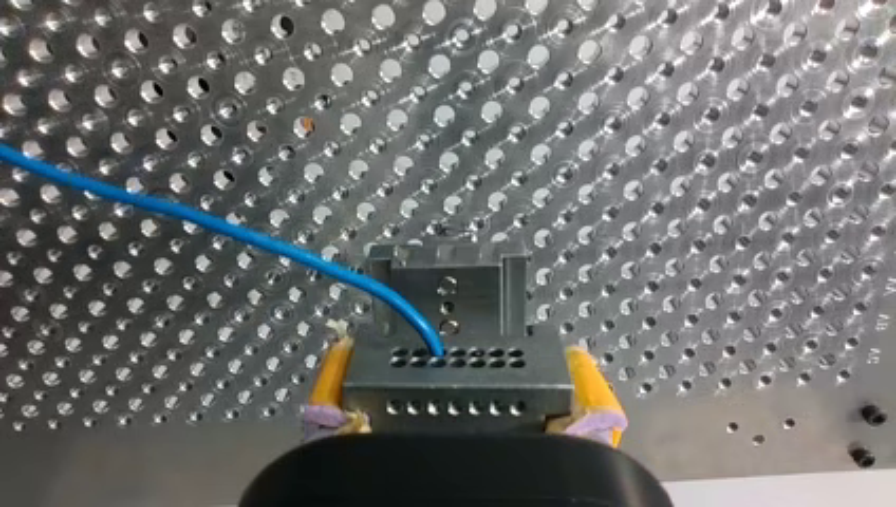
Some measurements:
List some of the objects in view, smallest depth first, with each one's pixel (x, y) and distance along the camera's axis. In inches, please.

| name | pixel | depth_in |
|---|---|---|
| gray metal terminal block | [495, 372] | 4.6 |
| black screw | [875, 417] | 13.3 |
| black screw | [863, 457] | 13.7 |

